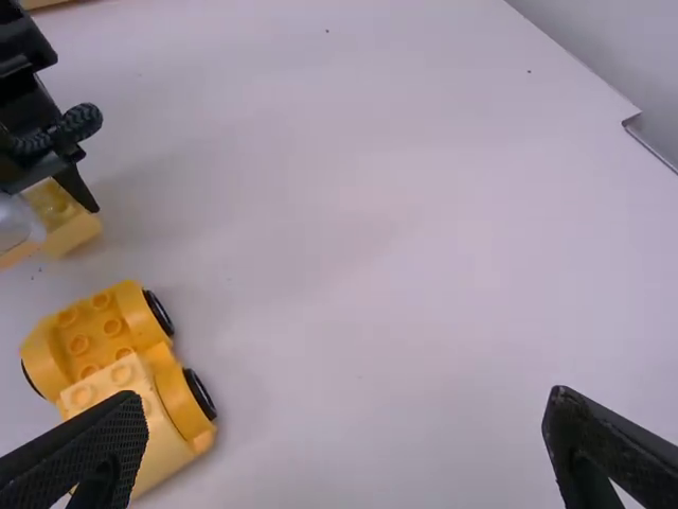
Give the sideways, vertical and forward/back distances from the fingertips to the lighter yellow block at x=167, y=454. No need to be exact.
Travel 0.07 m to the left, 0.07 m down and 0.05 m forward.
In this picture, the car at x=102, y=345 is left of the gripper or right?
Left, I think.
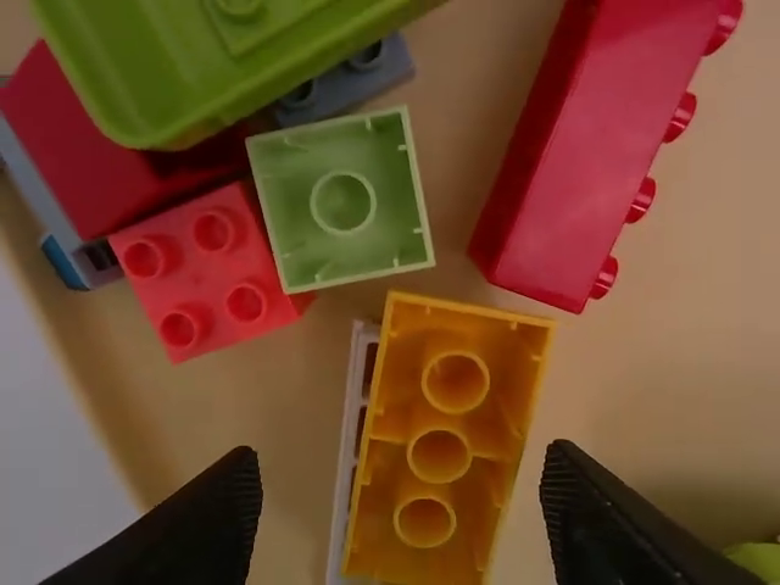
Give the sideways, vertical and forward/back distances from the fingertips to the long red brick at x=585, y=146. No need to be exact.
Travel 0.03 m to the right, 0.06 m up and 0.02 m forward.
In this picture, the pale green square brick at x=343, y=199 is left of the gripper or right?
Left, I think.
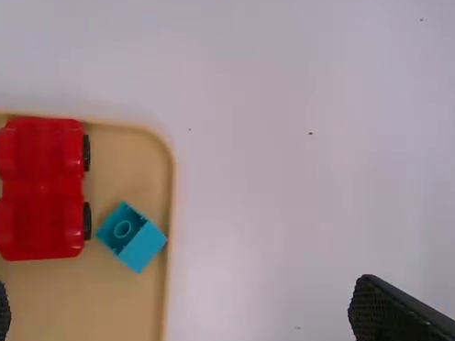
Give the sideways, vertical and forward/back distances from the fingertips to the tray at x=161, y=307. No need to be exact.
Travel 0.01 m to the left, 0.14 m down and 0.12 m forward.
